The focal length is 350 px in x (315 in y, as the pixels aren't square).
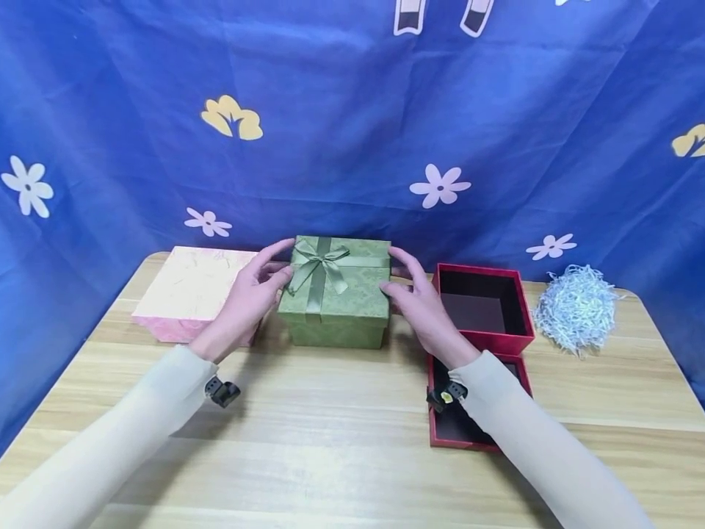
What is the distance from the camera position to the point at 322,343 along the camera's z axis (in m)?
0.574

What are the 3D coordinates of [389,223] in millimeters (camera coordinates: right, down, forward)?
(61, -76, 573)

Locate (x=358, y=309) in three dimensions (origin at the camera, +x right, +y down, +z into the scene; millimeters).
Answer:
(8, 68, 470)

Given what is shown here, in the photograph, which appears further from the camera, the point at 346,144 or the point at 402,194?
the point at 402,194

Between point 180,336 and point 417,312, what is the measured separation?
1.154 ft

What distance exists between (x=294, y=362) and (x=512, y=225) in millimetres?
446

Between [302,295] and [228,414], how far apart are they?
0.225 m

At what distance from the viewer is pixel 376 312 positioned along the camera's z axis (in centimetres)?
47.0

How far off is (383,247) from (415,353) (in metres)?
0.209

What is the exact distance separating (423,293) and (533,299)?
14.18 inches

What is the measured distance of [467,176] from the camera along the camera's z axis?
480 millimetres

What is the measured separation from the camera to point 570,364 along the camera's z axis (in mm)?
582

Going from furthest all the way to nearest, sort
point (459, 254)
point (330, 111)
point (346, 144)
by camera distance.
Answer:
point (459, 254) → point (346, 144) → point (330, 111)

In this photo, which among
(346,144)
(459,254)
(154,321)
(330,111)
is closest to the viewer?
(330,111)

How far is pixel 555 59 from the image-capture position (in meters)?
0.352

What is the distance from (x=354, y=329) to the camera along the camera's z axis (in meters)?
0.524

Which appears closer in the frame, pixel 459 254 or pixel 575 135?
pixel 575 135

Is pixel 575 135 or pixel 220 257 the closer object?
pixel 575 135

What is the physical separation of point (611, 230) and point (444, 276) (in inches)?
11.90

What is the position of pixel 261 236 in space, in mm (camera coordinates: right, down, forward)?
(-164, -57, 641)

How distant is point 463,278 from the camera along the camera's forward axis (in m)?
0.615

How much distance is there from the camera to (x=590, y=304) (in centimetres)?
55.8

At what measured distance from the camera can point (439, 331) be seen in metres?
0.417
